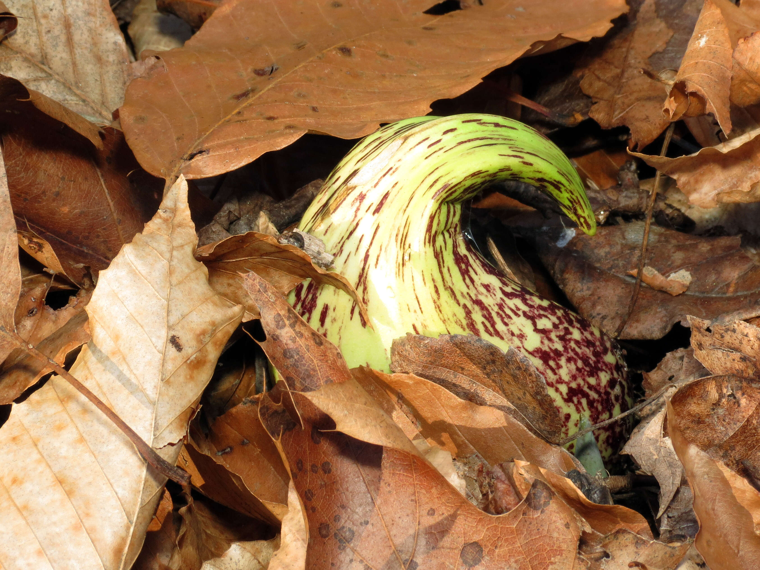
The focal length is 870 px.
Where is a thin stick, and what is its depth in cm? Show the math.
Pixel: (645, 235)
Endpoints: (618, 337), (672, 122)
Size in pixels = √((672 − 618)² + (337 − 122)²) = 222 px
Real size ≈ 7.6 cm
Distance from the camera = focal length × real size / size in pixels = 870 × 7.6 / 222 = 29.8 cm
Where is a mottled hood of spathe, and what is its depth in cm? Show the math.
Pixel: (443, 269)
Endpoints: (343, 159), (622, 409)
Size in pixels = √((622 − 343)² + (409 − 159)²) = 375 px
Real size ≈ 10.8 cm
Distance from the camera = focal length × real size / size in pixels = 870 × 10.8 / 375 = 25.1 cm
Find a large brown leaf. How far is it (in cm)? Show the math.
Pixel: (264, 265)
Endpoints: (195, 257), (352, 285)
Size in pixels = √((352 − 195)² + (285 − 257)²) = 159 px
Real size ≈ 4.5 cm
Distance from the camera = focal length × real size / size in pixels = 870 × 4.5 / 159 = 24.6 cm
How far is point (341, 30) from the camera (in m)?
0.311
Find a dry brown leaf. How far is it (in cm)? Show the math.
Pixel: (470, 426)
Endpoints: (365, 371), (570, 469)
Size in pixels = √((570 − 365)² + (469 − 371)²) = 227 px
Real size ≈ 5.9 cm
Distance from the camera = focal length × real size / size in pixels = 870 × 5.9 / 227 = 22.6 cm
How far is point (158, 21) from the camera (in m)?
0.379
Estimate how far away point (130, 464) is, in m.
0.214
